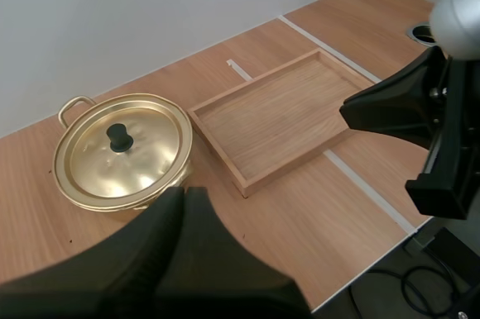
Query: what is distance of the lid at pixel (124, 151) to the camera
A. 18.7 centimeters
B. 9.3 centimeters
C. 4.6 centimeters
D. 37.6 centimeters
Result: D.
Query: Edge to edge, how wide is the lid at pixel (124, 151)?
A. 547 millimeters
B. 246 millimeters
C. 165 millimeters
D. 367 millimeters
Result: C.
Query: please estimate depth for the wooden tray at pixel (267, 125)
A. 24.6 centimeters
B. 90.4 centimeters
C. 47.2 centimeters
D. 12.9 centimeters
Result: C.
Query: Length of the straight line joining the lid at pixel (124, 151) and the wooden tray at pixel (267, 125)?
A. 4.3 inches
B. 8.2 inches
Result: B.
